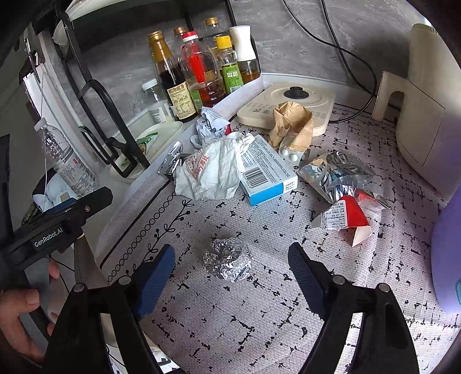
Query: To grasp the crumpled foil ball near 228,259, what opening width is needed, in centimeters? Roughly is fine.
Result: 4 cm
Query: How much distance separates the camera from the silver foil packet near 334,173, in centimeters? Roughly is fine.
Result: 17 cm
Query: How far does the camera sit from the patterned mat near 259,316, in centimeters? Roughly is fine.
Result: 14 cm
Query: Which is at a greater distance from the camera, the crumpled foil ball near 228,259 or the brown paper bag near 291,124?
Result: The brown paper bag
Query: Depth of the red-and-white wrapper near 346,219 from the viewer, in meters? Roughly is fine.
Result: 0.15 m
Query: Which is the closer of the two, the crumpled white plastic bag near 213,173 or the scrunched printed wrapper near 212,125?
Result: The crumpled white plastic bag
